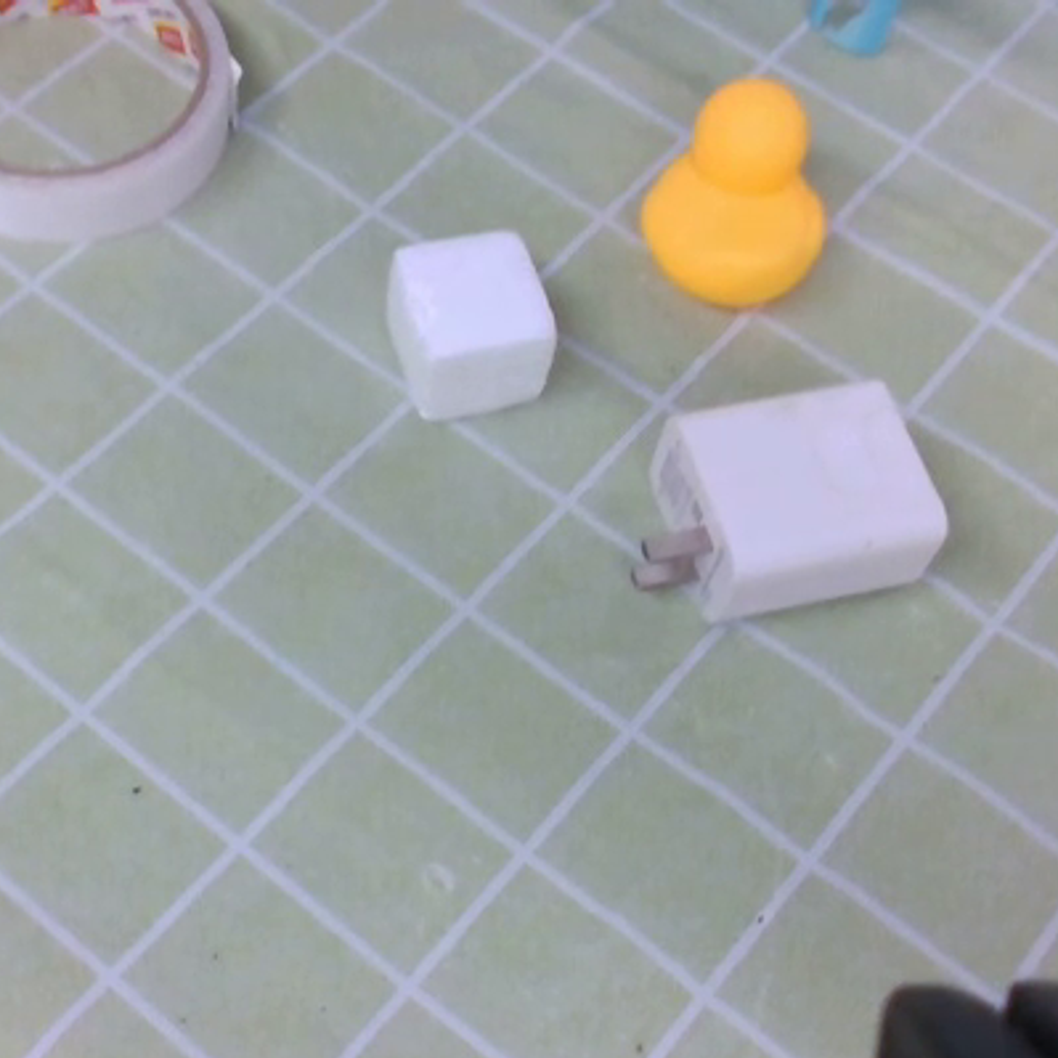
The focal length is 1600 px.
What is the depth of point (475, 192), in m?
0.447
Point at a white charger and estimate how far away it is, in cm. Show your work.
Location: (799, 502)
Endpoints: (667, 524), (927, 474)
Span in the image = √((927 − 667)² + (524 − 474)²) = 265 px
True span ≈ 6.0 cm
Depth = focal length × true span / span in the image = 1600 × 6.0 / 265 = 36.2 cm
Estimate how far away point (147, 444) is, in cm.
40.3
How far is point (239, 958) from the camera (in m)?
0.344
